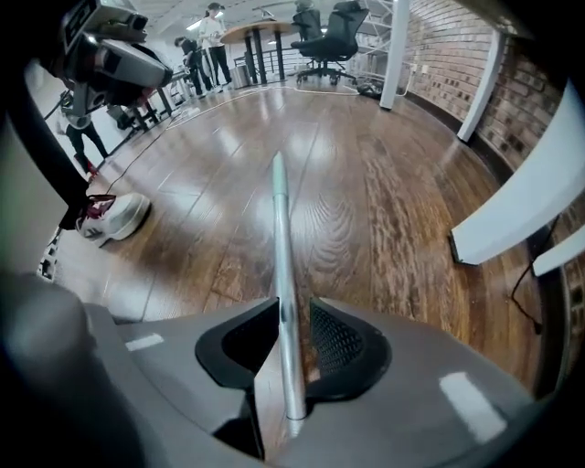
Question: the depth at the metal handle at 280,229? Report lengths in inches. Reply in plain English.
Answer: In camera coordinates, the metal handle at 280,229 has a depth of 6.5 inches.

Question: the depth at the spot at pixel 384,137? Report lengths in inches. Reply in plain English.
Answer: In camera coordinates, the spot at pixel 384,137 has a depth of 11.3 inches.

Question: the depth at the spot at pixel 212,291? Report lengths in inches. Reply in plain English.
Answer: In camera coordinates, the spot at pixel 212,291 has a depth of 5.4 inches.

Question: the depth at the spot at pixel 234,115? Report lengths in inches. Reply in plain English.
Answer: In camera coordinates, the spot at pixel 234,115 has a depth of 18.0 inches.

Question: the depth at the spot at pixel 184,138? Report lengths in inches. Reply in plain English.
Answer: In camera coordinates, the spot at pixel 184,138 has a depth of 16.1 inches.

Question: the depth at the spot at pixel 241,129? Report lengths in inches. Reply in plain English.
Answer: In camera coordinates, the spot at pixel 241,129 has a depth of 13.9 inches.

